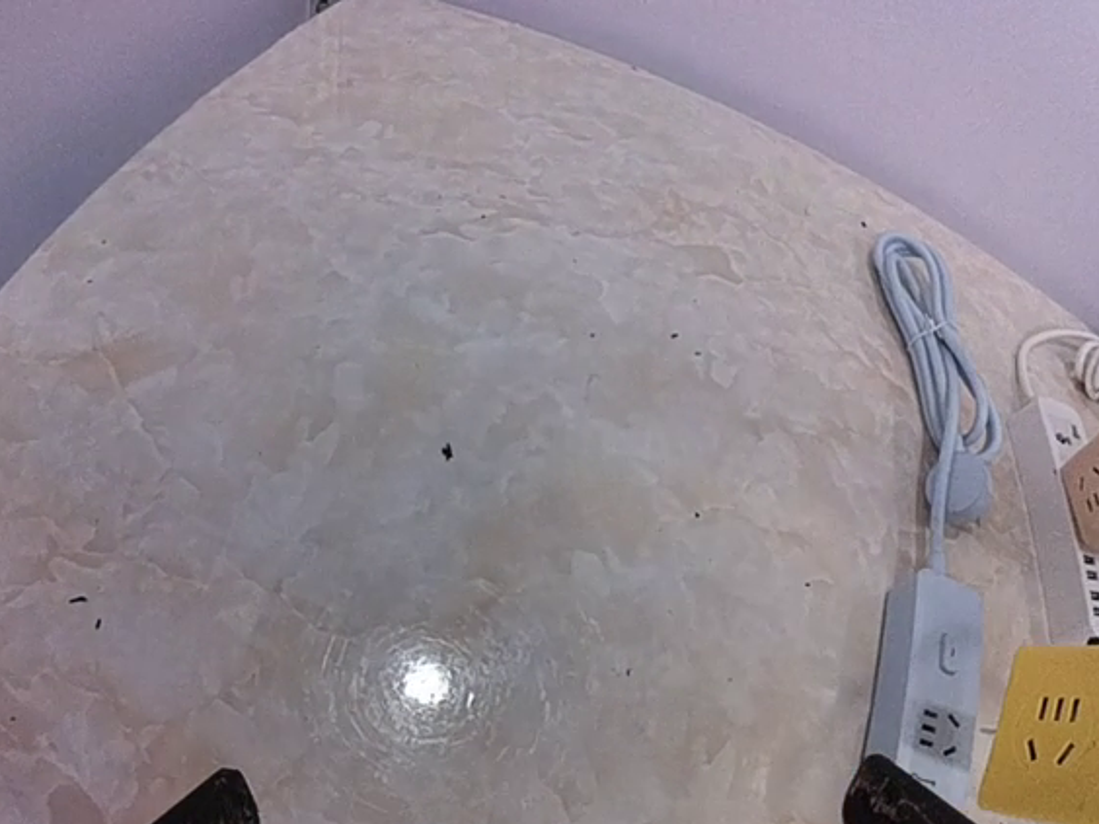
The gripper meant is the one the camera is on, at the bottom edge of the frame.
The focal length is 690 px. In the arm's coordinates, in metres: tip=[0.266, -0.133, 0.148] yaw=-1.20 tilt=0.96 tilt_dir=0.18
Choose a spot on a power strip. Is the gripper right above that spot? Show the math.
Power strip: at (1082, 583)
Spot straight below the gripper: (444, 805)
Offset right in the image: about 0.333 m
Offset up in the image: about 0.076 m
Image right, in the arm's axes = (cos(yaw), sin(yaw)) = (cos(-1.20), sin(-1.20)) = (0.362, -0.932)
Image up, in the arm's axes = (-sin(yaw), cos(yaw)) = (0.932, 0.362)
Move = offset right * image right + offset up * image up = 0.333 * (0.362, -0.932) + 0.076 * (0.932, 0.362) = (0.191, -0.283) m
New position = tip + move = (0.266, -0.133) + (0.191, -0.283) = (0.457, -0.416) m
Distance to move = sqrt(0.191^2 + (-0.283)^2) = 0.341 m
Lined up (within 0.02 m)? 0.341 >= 0.02, so no
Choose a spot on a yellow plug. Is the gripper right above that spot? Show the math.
Yellow plug: at (1078, 741)
Spot straight below the gripper: (444, 805)
Offset right in the image: about 0.180 m
Offset up in the image: about -0.003 m
Image right, in the arm's axes = (cos(yaw), sin(yaw)) = (cos(-1.20), sin(-1.20)) = (0.362, -0.932)
Image up, in the arm's axes = (-sin(yaw), cos(yaw)) = (0.932, 0.362)
Move = offset right * image right + offset up * image up = 0.180 * (0.362, -0.932) + (-0.003) * (0.932, 0.362) = (0.062, -0.169) m
New position = tip + move = (0.266, -0.133) + (0.062, -0.169) = (0.328, -0.302) m
Distance to move = sqrt(0.062^2 + (-0.169)^2) = 0.180 m
Lined up (within 0.02 m)? 0.180 >= 0.02, so no
